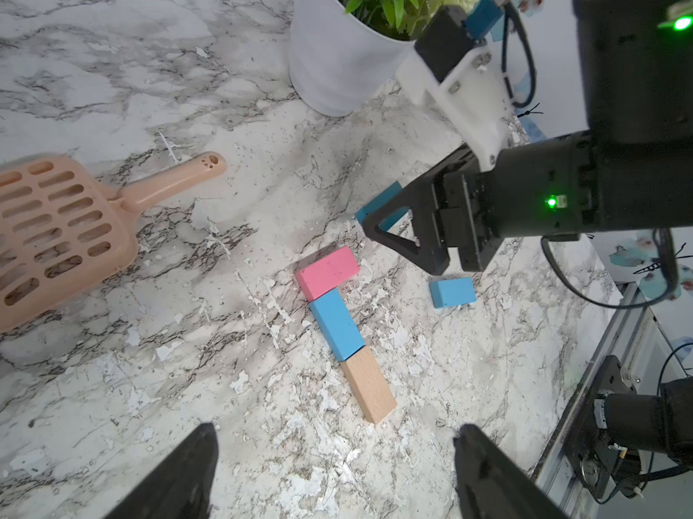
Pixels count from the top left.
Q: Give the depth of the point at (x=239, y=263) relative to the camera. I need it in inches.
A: 10 in.
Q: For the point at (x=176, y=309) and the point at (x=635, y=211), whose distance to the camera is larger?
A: The point at (x=176, y=309).
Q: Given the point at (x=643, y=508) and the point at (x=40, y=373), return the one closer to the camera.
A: The point at (x=40, y=373).
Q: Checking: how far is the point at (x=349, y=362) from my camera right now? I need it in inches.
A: 11 in.
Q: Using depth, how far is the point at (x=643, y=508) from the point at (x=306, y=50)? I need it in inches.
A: 27 in.
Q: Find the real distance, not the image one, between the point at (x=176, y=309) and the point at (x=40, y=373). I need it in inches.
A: 3 in.
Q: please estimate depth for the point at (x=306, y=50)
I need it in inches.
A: 12 in.
